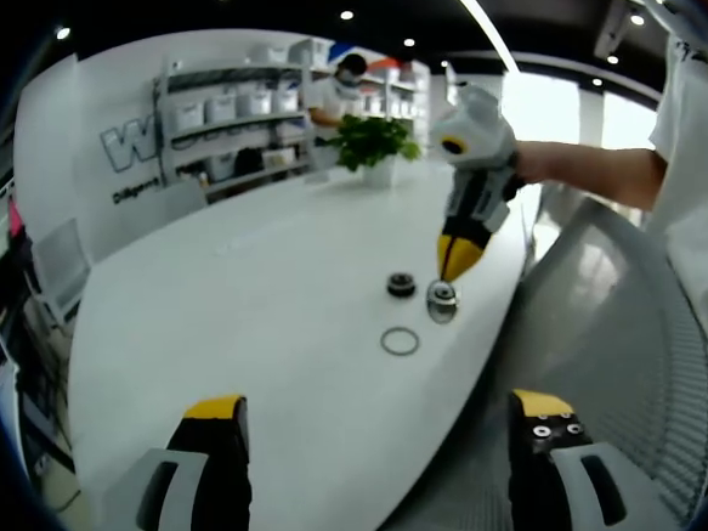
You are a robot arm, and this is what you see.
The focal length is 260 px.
The point at (558, 117) is at a depth of 312.8 centimetres.
The point at (226, 108) is at a depth of 171.6 centimetres.
The point at (457, 214) is at a depth of 25.5 centimetres.
The point at (151, 265) is at a depth of 55.2 centimetres.
The point at (334, 259) is at a depth of 48.4 centimetres.
The point at (266, 105) is at a depth of 198.9 centimetres.
The point at (414, 371) appears at a camera distance of 25.2 centimetres.
The Euclidean distance from the point at (226, 108) to the point at (266, 105) measures 41.6 centimetres.
